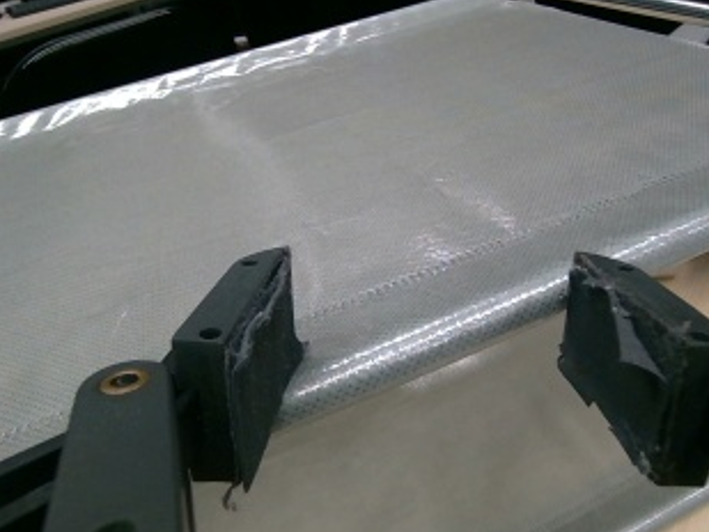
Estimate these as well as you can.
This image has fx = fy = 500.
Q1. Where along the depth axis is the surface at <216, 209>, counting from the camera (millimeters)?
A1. ~224 mm

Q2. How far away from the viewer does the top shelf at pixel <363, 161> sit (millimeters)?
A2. ~232 mm

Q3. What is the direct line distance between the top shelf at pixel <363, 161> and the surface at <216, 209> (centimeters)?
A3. ~7.0 cm

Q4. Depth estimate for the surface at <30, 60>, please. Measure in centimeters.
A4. ~88.8 cm

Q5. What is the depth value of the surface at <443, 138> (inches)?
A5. ~9.2 in

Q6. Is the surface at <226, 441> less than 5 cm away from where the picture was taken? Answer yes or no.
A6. No

